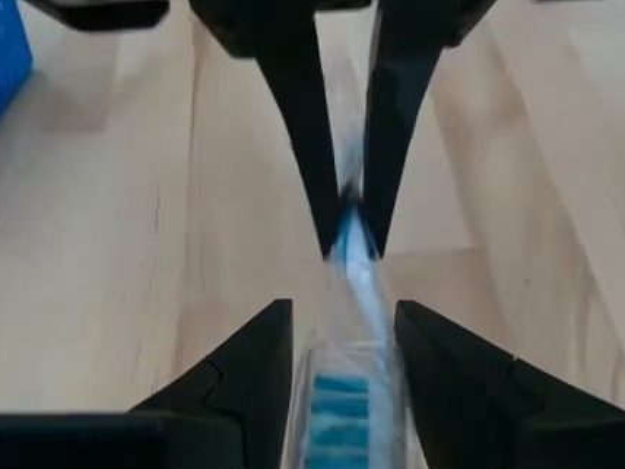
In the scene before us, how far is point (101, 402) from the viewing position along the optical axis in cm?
18.3

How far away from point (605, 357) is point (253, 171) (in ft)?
0.584

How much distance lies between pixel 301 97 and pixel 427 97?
0.548 ft

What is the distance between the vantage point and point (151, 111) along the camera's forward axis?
26.0 cm

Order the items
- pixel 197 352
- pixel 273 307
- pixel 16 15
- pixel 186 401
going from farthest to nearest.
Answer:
pixel 16 15 > pixel 197 352 > pixel 273 307 > pixel 186 401

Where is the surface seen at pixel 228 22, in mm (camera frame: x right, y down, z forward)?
(-20, -50, 113)

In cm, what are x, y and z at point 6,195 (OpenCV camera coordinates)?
(-15.2, -2.0, 23.1)

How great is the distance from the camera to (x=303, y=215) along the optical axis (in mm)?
228

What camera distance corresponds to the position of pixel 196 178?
9.34 inches

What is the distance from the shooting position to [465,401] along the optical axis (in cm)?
7.0

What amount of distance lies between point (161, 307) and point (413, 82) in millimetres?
141

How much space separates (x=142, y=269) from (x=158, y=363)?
44 mm

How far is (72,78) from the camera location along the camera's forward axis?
27.2 centimetres

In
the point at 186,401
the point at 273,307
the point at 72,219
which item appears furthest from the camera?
the point at 72,219

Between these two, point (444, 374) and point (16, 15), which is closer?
point (444, 374)

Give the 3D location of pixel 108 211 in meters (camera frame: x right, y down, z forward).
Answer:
(-0.099, -0.011, 0.227)

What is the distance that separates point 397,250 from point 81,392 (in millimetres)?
147

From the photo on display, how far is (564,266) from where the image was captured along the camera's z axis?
0.216m

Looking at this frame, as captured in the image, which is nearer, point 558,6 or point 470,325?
point 470,325

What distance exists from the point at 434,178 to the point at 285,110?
136 millimetres

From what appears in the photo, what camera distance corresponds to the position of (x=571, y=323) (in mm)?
203

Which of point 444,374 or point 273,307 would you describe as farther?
point 273,307

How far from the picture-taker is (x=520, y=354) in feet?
0.641
